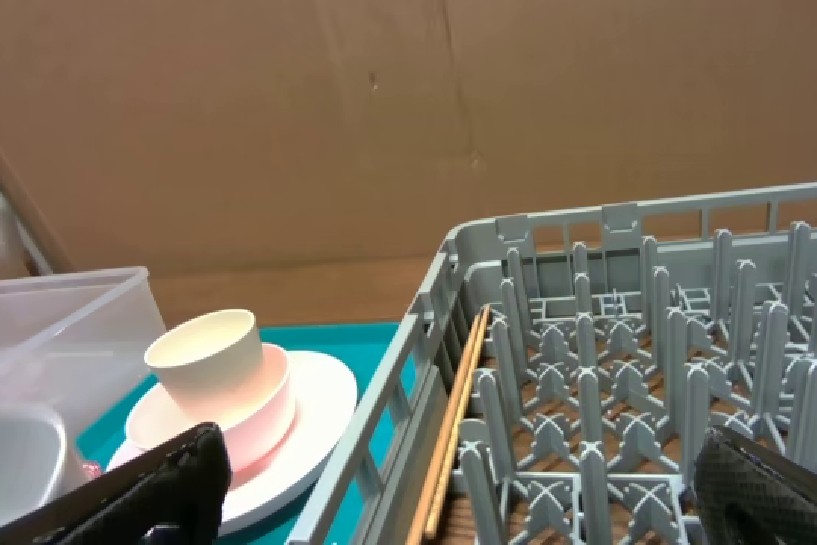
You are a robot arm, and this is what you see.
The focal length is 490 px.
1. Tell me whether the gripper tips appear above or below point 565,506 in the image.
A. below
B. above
B.
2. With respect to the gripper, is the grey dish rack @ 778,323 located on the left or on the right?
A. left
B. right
B.
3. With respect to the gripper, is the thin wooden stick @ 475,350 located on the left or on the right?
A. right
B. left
A.
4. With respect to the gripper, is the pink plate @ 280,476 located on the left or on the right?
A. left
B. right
A.
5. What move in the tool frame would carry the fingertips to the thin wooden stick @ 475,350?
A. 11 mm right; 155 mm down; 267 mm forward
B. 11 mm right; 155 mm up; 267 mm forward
A.
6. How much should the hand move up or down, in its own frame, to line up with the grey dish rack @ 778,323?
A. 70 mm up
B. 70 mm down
B.
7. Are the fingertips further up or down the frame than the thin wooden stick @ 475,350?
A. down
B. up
A.
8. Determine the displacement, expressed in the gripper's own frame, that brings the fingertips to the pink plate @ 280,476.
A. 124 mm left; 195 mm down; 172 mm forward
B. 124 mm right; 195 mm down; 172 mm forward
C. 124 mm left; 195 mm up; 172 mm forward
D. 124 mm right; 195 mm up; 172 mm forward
A.
